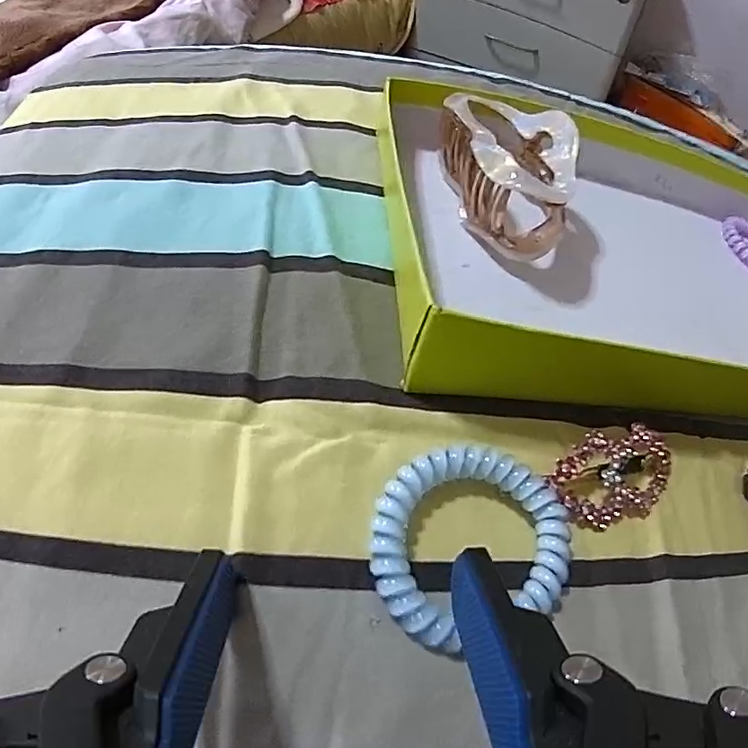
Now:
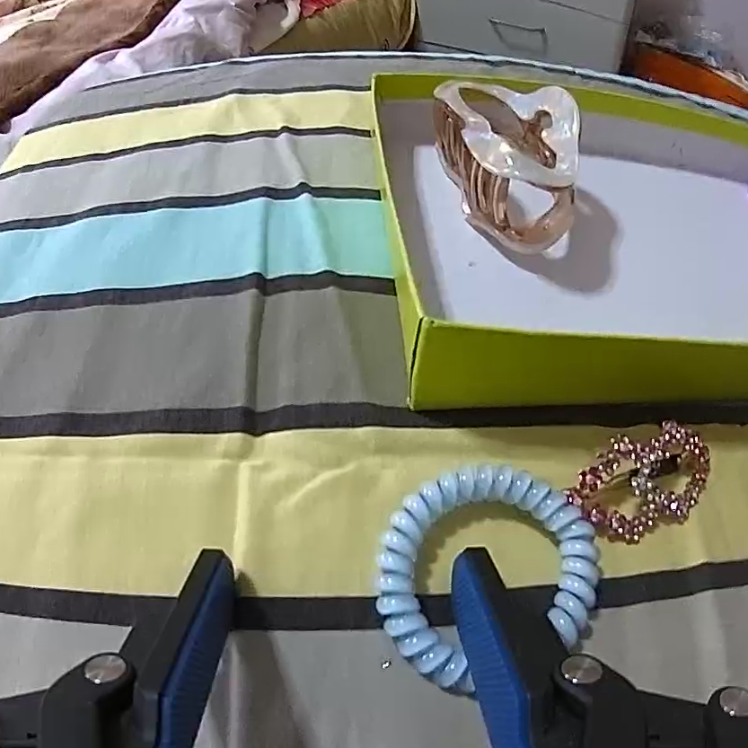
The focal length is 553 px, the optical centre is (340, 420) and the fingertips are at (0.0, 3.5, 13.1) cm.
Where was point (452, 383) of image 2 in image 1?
[446, 369]
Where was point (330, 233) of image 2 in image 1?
[334, 222]
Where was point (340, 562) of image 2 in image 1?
[336, 525]
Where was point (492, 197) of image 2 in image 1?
[491, 205]
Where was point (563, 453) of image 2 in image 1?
[541, 443]
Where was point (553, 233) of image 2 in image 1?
[543, 246]
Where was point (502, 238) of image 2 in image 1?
[496, 244]
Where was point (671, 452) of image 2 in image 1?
[638, 451]
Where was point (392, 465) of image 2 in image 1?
[386, 440]
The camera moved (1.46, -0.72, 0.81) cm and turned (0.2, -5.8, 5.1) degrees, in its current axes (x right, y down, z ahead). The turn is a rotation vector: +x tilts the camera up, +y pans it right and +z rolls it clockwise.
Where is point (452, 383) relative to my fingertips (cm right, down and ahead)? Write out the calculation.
Match in image 1: (446, 369)
Lens distortion: small
With the camera's turn undone = (446, 369) rotated by (-0.2, 5.8, -5.1) degrees = (500, 358)
Shift in x = 500 - 452 = 48 px
Pixels from centre = 500 - 340 = 160 px
Depth = (focal length * move right - pixels from centre * move ahead) / shift = (553 * 1.46 - 160 * 0.81) / 48 = (807.38 - 129.6) / 48 = 677.78 / 48 = 14.1 cm
Right of the camera = (x - centre x) * depth / focal length = (452 - 340) * 14.1 / 553 = 2.9 cm
Down from the camera = (y - centre y) * depth / focal length = (383 - 420) * 14.1 / 553 = -0.9 cm
From the fingertips = (right, down, depth) - fingertips = (2.9, -0.9, 14.1) - (0.0, 3.5, 13.1) = (2.9, -4.4, 1.0) cm
Between the fingers? no
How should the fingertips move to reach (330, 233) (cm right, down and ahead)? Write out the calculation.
Match in image 1: (334, 222)
Lens distortion: small
With the camera's turn undone = (334, 222) rotated by (-0.2, 5.8, -5.1) degrees = (372, 223)
Shift in x = 372 - 330 = 42 px
Pixels from centre = 372 - 340 = 32 px
Depth = (focal length * move right - pixels from centre * move ahead) / shift = (553 * 1.46 - 32 * 0.81) / 42 = (807.38 - 25.92) / 42 = 781.46 / 42 = 18.6 cm
Right of the camera ~ -0.4 cm
Down from the camera ~ -6.5 cm
From the fingertips = (right, down, depth) - fingertips = (-0.4, -6.5, 18.6) - (0.0, 3.5, 13.1) = (-0.4, -10.0, 5.5) cm
Between the fingers? no
